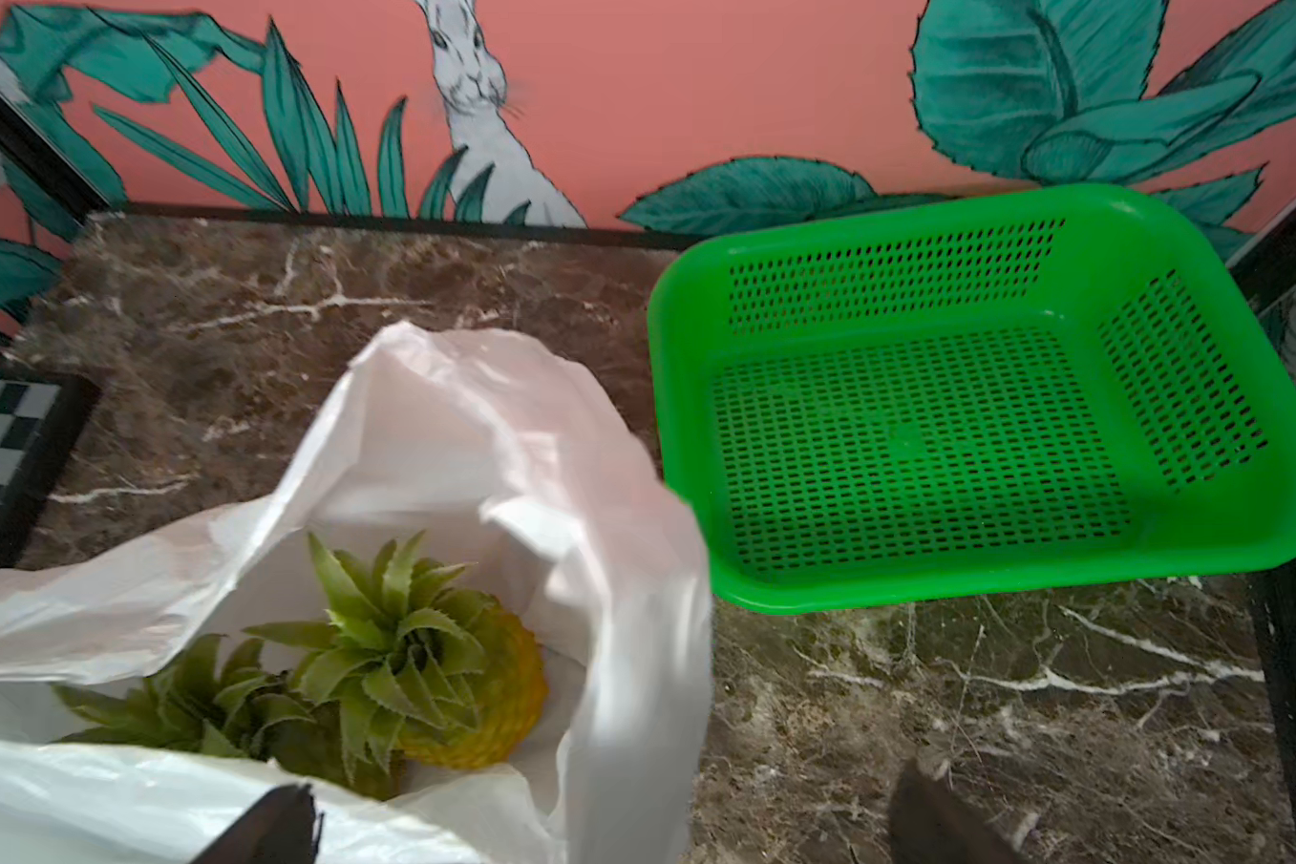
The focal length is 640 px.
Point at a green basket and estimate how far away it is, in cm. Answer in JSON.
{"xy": [979, 395], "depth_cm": 51.3}
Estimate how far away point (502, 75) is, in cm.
54.8
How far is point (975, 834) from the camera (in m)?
0.077
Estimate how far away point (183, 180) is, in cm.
72.8
